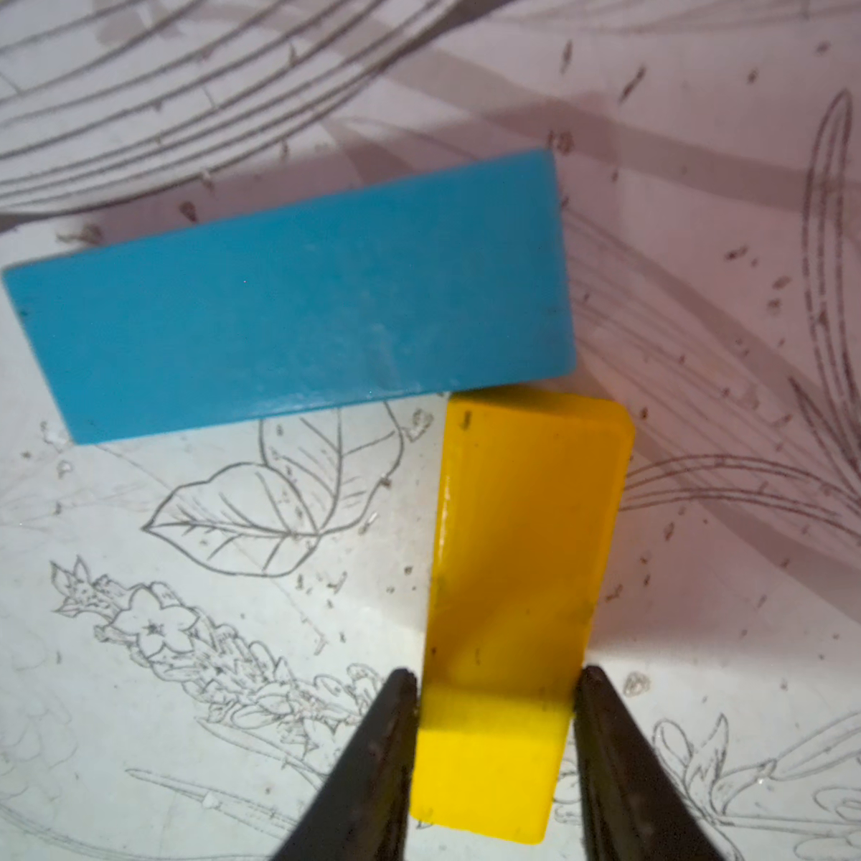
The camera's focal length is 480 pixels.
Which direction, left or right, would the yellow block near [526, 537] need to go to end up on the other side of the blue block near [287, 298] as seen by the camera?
Left.
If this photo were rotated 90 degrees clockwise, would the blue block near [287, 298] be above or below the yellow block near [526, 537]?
Above.
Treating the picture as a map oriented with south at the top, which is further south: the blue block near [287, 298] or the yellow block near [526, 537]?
The blue block.
